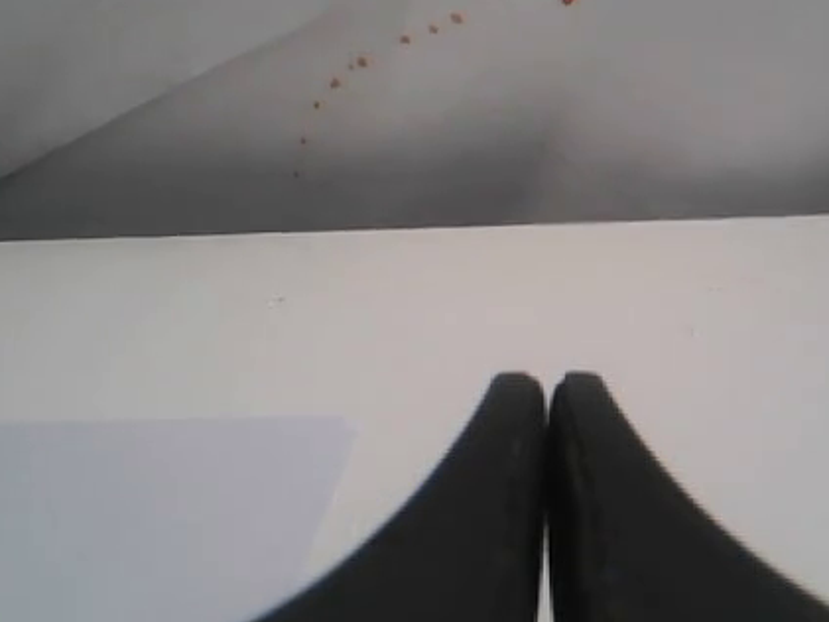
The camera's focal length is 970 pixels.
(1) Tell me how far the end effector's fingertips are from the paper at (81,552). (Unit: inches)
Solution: 16.7 inches
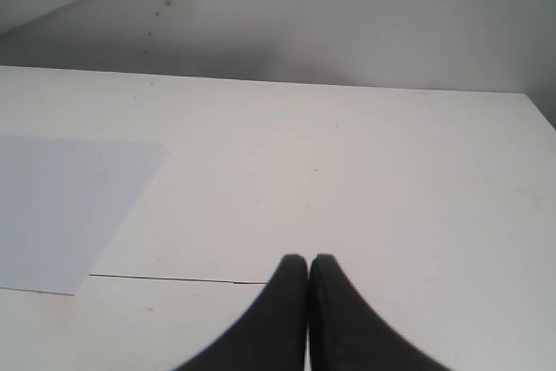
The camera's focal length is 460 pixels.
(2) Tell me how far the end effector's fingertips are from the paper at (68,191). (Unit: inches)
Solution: 15.2 inches
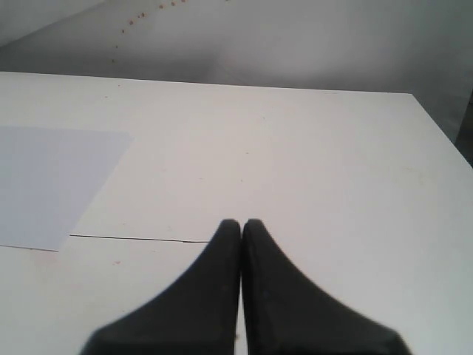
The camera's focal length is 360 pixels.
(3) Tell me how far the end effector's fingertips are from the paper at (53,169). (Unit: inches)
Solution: 15.2 inches
